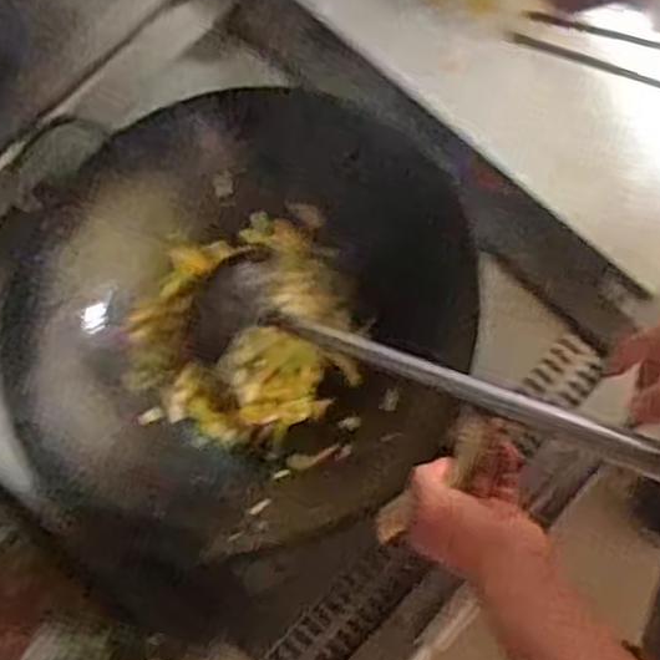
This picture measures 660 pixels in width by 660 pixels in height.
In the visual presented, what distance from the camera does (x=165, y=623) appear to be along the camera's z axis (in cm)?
80.8

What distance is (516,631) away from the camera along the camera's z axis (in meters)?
0.507

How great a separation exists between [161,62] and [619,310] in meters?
0.563

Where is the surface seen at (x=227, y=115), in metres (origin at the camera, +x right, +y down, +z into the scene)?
(-0.088, -0.199, 0.802)

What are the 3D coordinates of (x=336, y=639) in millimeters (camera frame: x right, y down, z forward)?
(12, 313, 795)

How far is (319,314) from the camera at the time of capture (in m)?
0.826

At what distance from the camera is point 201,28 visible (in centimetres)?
93.4

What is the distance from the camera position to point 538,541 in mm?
548

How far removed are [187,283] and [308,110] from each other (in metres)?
0.216

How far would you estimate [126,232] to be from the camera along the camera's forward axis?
83.8 cm

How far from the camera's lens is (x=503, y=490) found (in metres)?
0.623

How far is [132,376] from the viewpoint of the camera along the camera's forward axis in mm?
819

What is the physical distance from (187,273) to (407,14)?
35.0 cm

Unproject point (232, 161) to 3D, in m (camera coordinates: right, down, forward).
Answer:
(-0.087, -0.161, 0.825)

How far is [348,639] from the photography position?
0.794 meters
